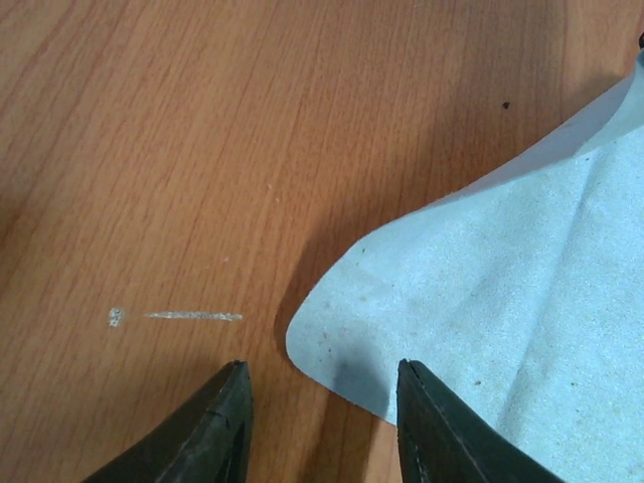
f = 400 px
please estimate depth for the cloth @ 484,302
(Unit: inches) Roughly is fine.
4 in from the camera.
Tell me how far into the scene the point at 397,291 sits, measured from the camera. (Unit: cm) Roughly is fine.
11 cm, roughly.
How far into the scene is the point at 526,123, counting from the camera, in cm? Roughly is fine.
That's 13 cm.
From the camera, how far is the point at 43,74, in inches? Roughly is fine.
About 4 in.
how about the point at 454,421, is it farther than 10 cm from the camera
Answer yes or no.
No
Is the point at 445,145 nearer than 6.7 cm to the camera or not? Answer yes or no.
No
